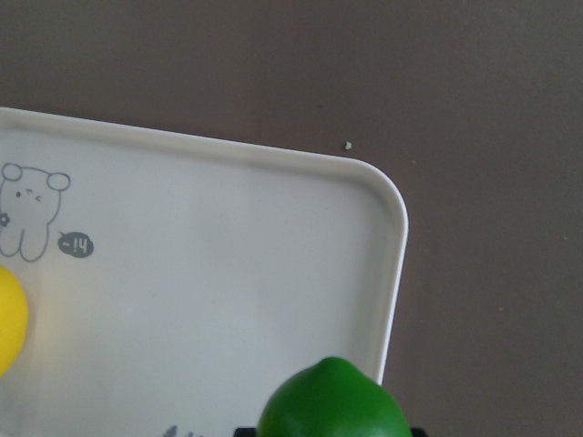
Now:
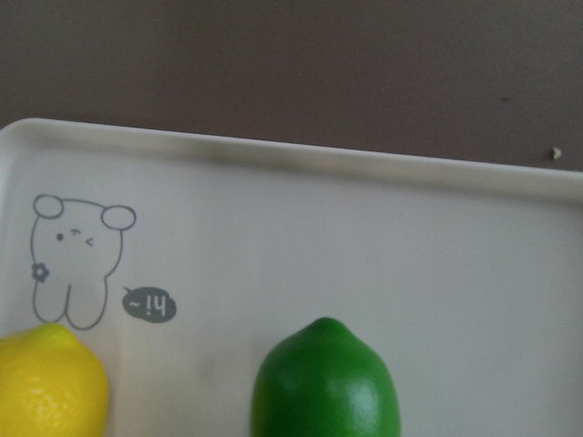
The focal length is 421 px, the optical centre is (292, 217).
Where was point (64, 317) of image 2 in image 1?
[18, 252]
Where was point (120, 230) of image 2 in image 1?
[59, 191]
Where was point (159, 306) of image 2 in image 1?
[82, 246]
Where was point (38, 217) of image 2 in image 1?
[5, 179]
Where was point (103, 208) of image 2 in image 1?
[48, 175]
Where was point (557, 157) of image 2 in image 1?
[348, 148]
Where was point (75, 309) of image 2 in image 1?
[26, 246]
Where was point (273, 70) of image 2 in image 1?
[169, 78]
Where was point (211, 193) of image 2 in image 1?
[121, 166]
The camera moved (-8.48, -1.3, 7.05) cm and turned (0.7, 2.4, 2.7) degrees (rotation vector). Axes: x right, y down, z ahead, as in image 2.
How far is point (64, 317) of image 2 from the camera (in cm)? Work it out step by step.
In image 1: (18, 252)
Lens distortion: small
Without the rotation = (18, 252) rotated by (-0.7, -2.4, -2.7) degrees = (-6, 272)
Shift in x = -6 − 64 = -70 px
Pixels from centre = -6 − 292 = -298 px
Depth = (focal length × move right − pixels from centre × move ahead) / shift = (421 × (-8.48) − (-298) × 7.05) / (-70) = (-3570.08 − (-2100.9)) / (-70) = -1469.18 / (-70) = 21.0 cm
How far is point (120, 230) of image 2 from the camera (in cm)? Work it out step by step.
In image 1: (59, 191)
Lens distortion: small
Without the rotation = (59, 191) rotated by (-0.7, -2.4, -2.7) degrees = (35, 207)
Shift in x = 35 − 120 = -85 px
Pixels from centre = 35 − 292 = -257 px
Depth = (focal length × move right − pixels from centre × move ahead) / shift = (421 × (-8.48) − (-257) × 7.05) / (-85) = (-3570.08 − (-1811.85)) / (-85) = -1758.23 / (-85) = 20.7 cm
